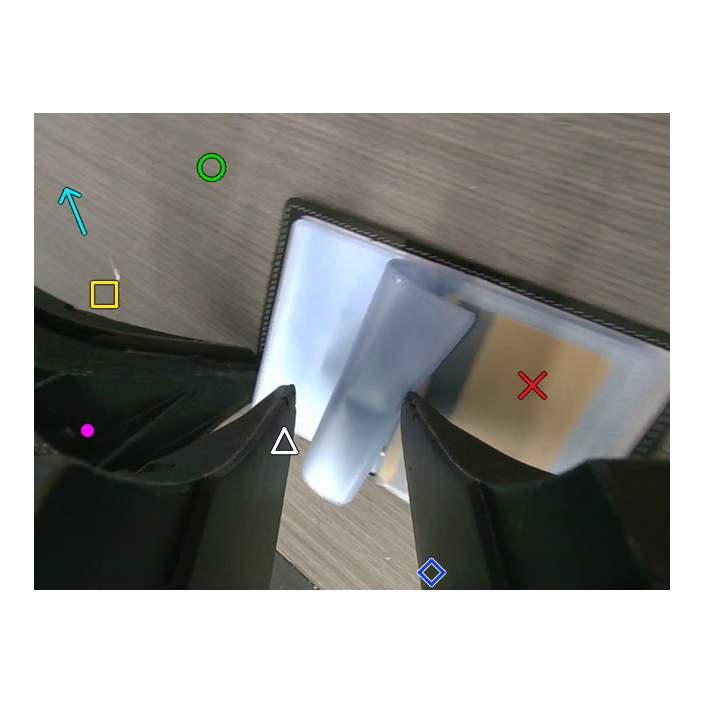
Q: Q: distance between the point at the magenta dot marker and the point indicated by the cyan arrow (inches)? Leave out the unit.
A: 7.8
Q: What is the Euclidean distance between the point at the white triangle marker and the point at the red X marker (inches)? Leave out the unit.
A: 3.3
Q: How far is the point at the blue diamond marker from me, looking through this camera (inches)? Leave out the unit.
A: 3.7
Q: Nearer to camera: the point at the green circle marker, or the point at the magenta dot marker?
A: point at the magenta dot marker
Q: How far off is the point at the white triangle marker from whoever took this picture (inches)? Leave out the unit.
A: 5.1
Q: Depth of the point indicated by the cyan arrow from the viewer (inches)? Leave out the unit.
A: 10.1
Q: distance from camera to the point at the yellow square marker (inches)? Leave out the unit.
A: 10.5
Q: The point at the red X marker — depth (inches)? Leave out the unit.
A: 5.1
